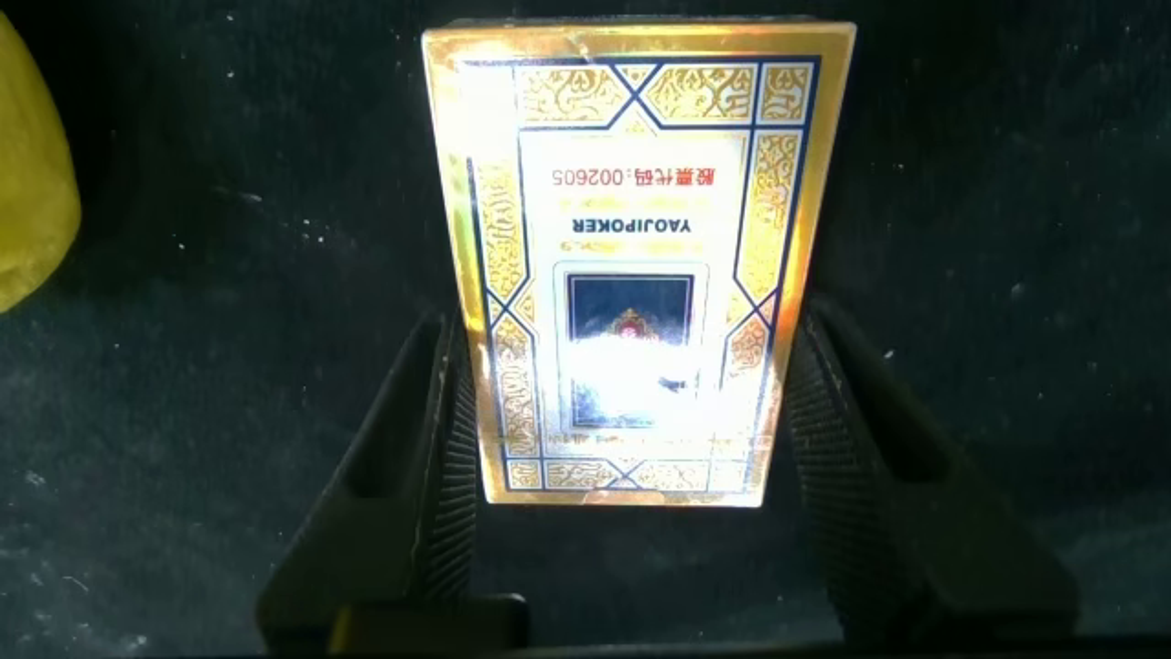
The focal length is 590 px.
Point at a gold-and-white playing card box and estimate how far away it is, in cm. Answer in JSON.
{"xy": [630, 165], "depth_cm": 9.2}
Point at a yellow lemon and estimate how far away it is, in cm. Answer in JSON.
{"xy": [28, 183], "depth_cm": 8.9}
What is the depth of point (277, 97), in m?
0.10
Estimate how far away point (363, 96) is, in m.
0.10
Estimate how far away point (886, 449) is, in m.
0.09
